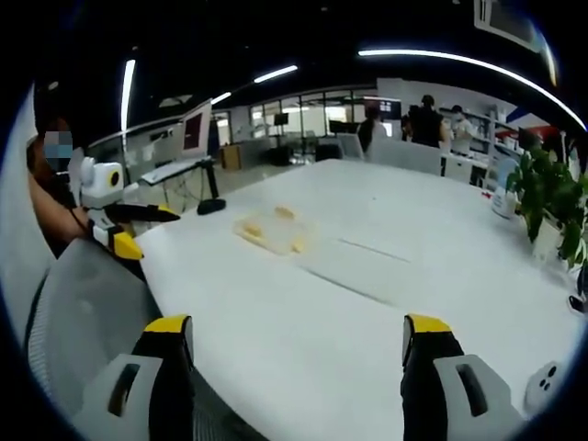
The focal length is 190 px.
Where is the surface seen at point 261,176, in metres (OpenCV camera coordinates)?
(-0.744, -1.033, 3.954)

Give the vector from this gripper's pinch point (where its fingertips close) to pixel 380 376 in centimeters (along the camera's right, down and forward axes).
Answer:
(7.7, 10.2, 1.7)

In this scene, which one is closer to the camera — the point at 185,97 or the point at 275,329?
the point at 275,329

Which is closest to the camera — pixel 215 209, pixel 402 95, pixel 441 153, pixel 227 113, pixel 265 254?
pixel 265 254

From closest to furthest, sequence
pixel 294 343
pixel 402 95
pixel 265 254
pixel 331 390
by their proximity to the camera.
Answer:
1. pixel 331 390
2. pixel 294 343
3. pixel 265 254
4. pixel 402 95

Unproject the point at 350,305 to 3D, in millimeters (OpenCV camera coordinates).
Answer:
(72, 107, 240)

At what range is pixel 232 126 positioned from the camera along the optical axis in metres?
5.134

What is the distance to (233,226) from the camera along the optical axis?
0.468 m

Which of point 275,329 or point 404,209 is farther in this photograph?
point 404,209

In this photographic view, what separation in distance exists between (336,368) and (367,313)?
8.7cm

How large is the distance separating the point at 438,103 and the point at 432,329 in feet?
18.567

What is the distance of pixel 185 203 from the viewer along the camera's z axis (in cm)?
100.6

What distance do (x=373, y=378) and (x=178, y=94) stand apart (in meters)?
6.306

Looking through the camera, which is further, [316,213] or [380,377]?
[316,213]

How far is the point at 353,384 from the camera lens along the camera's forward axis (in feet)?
0.469

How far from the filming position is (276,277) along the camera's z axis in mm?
302

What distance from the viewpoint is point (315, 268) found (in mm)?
314

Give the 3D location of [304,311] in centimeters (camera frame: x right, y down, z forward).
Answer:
(1.0, 11.3, 23.8)

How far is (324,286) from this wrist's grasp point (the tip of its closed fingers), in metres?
0.156

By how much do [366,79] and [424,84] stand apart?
169.4 centimetres

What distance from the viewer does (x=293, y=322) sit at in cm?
22.4

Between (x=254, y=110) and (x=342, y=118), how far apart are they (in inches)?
105.54

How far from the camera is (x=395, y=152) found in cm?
101.3

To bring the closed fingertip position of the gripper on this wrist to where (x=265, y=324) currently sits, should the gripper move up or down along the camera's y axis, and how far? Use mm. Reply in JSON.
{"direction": "down", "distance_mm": 70}

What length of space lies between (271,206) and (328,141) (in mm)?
4387

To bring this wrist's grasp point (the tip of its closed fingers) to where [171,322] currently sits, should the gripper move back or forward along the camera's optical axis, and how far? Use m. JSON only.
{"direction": "back", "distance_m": 0.044}

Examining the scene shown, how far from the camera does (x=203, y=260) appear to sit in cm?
35.1
